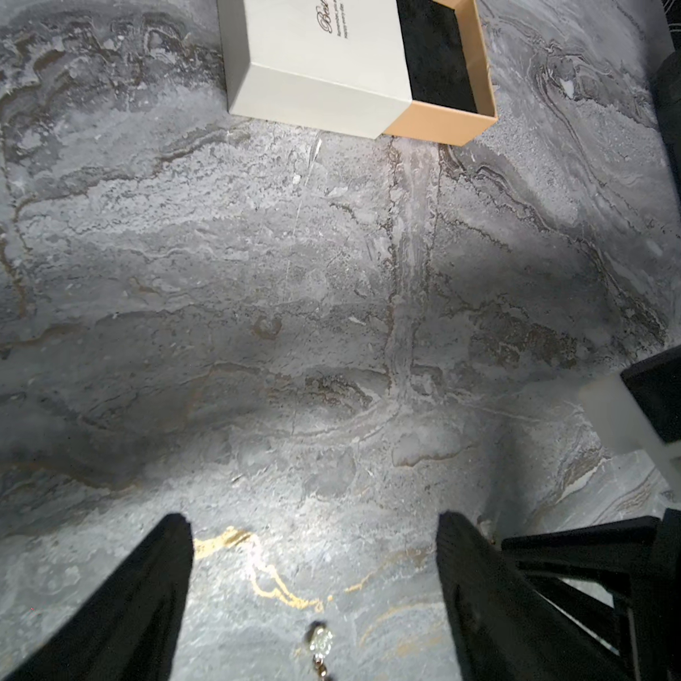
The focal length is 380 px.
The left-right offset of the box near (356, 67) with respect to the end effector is 0.8 inches to the right.
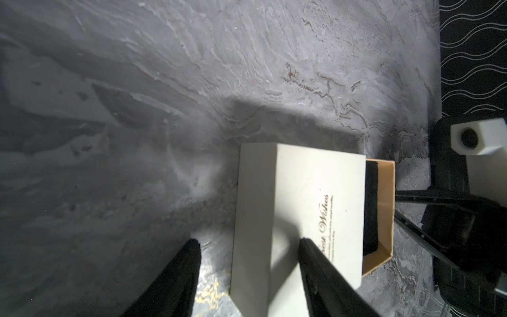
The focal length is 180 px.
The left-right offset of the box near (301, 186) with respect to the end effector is 1.1 inches to the right.
